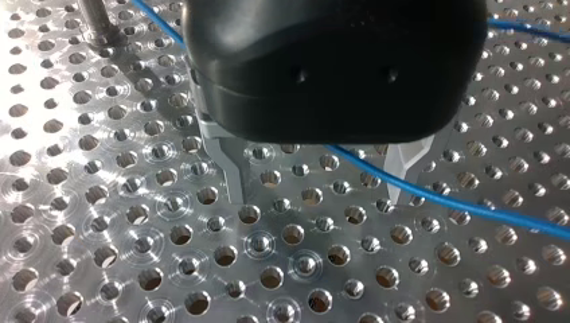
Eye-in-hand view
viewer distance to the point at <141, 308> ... 0.15m
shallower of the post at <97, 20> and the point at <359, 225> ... the point at <359, 225>
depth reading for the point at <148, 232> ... 0.16m
